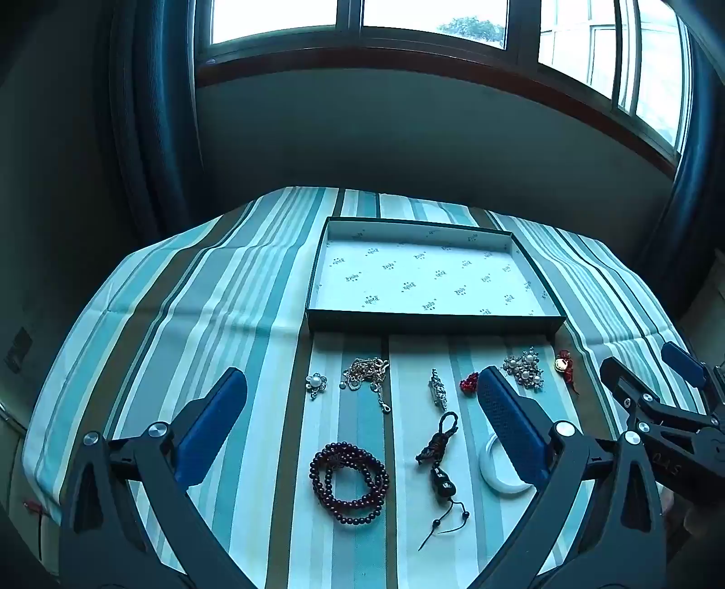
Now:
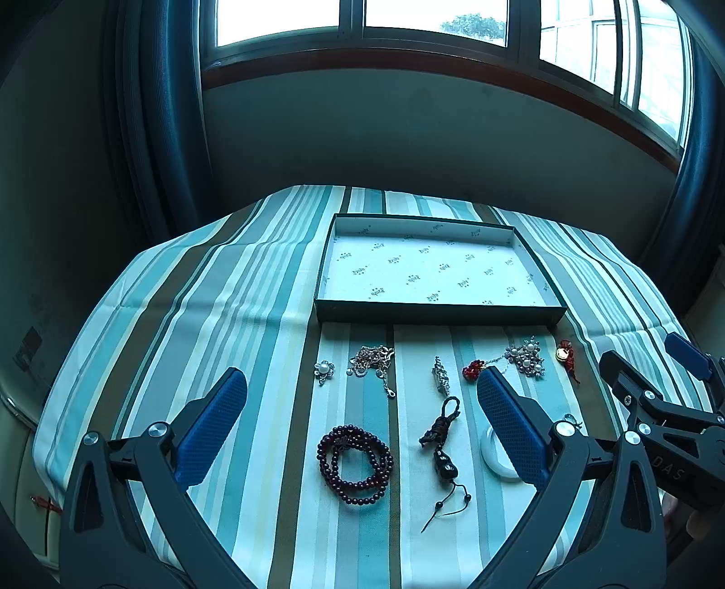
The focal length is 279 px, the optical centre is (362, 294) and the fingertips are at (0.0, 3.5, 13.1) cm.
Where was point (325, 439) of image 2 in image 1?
[318, 457]
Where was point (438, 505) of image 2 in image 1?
[436, 523]
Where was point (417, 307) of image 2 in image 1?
[413, 317]
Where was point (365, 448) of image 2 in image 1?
[360, 466]
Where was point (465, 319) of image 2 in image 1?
[463, 329]
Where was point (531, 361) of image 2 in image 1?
[530, 372]
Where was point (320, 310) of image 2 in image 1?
[311, 319]
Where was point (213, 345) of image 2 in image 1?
[201, 354]
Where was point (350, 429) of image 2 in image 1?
[344, 446]
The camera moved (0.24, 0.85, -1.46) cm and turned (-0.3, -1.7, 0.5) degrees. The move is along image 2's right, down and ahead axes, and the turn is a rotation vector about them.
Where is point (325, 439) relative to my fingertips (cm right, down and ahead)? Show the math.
Same point in image 1: (318, 457)
Lens distortion: too large to triangulate
Depth by eye ≈ 21.3 cm
Right of the camera ≈ -3.2 cm
Down from the camera ≈ 12.4 cm
From the fingertips = (right, down, depth) - fingertips = (-3.2, 12.4, 21.3) - (0.0, 3.5, 13.1) = (-3.2, 8.9, 8.2) cm
Between the fingers? no
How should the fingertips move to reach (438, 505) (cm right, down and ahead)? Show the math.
Same point in image 1: (436, 523)
Lens distortion: too large to triangulate
Depth by eye ≈ 17.6 cm
Right of the camera ≈ 6.3 cm
Down from the camera ≈ 17.5 cm
From the fingertips = (right, down, depth) - fingertips = (6.3, 17.5, 17.6) - (0.0, 3.5, 13.1) = (6.3, 14.0, 4.5) cm
Between the fingers? no
